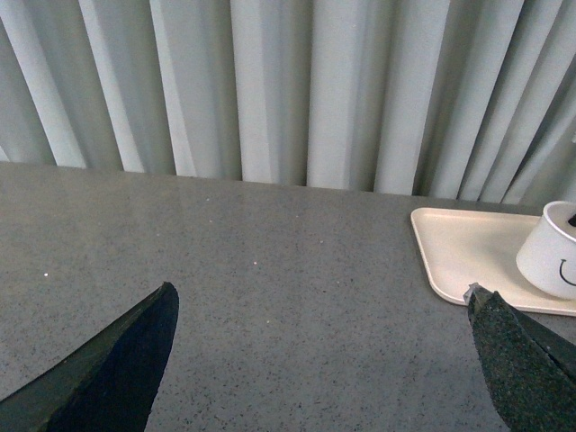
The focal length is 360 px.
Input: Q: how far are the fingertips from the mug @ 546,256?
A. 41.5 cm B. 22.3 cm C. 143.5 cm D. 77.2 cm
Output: A
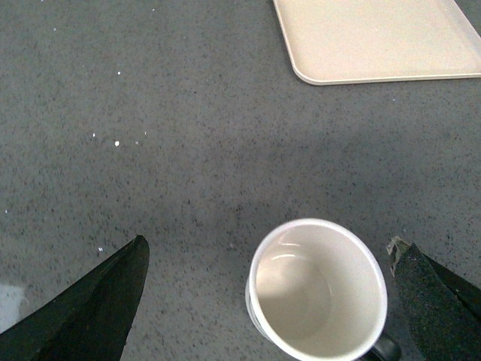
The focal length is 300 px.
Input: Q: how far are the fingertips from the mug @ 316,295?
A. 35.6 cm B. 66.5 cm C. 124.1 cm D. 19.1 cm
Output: D
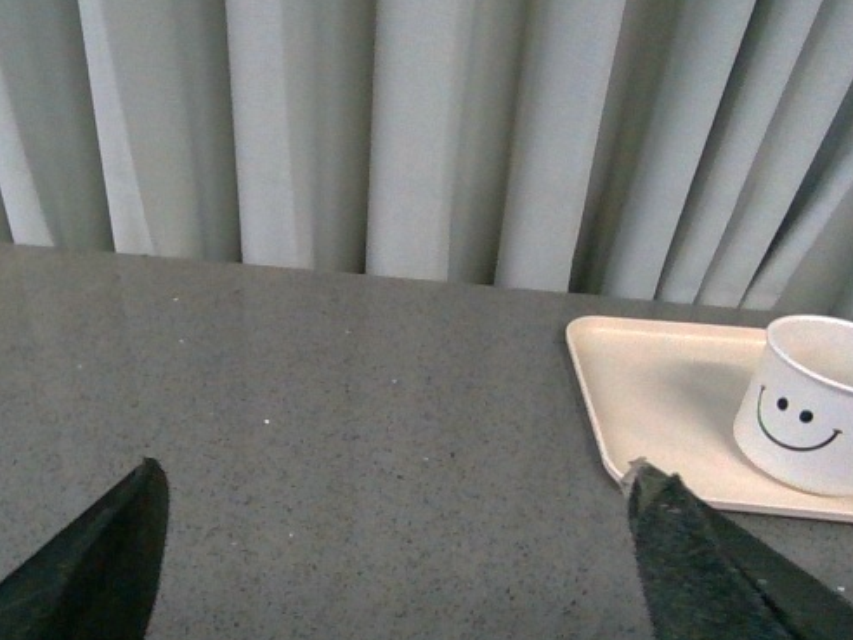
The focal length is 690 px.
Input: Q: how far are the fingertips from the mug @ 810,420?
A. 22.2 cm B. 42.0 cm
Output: B
